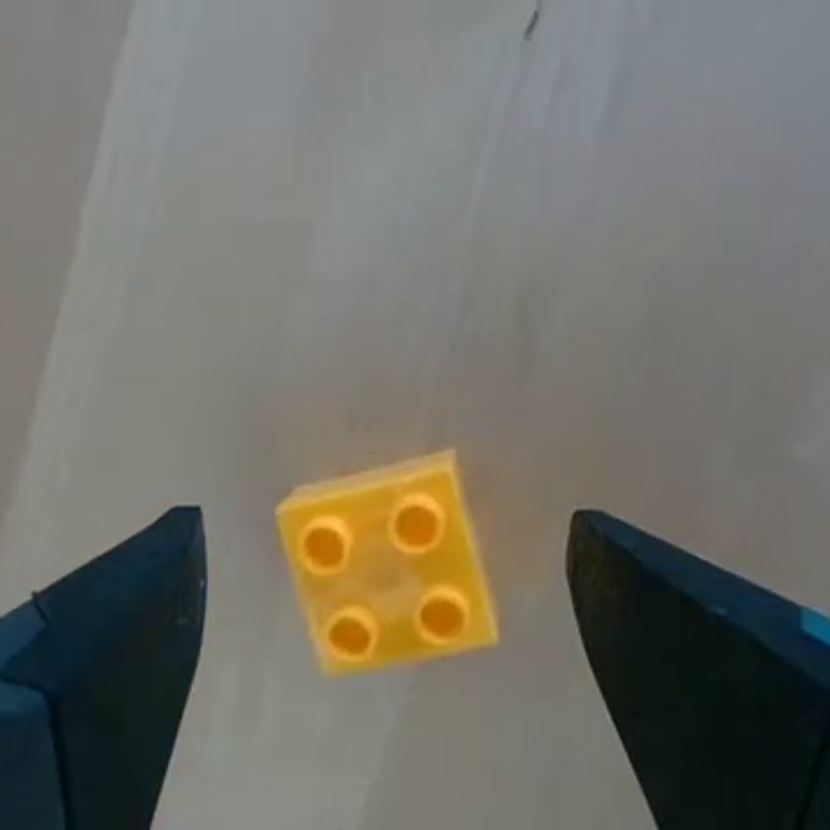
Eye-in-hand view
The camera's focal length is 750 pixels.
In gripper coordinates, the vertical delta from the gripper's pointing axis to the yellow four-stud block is 0.009 m down.
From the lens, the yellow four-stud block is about 0.124 m away.
